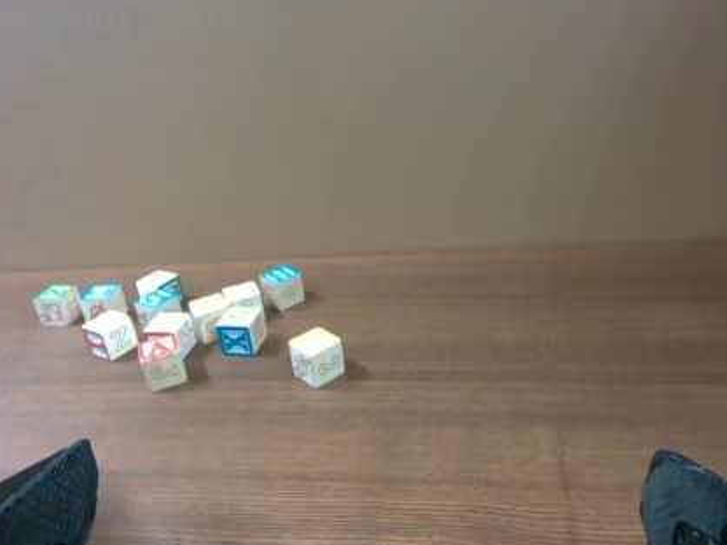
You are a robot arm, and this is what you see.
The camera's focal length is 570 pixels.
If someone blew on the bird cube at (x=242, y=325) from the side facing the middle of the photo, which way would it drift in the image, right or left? left
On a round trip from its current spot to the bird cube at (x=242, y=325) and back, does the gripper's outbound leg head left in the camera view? yes
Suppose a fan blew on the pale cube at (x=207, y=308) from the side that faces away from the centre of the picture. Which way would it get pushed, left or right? right
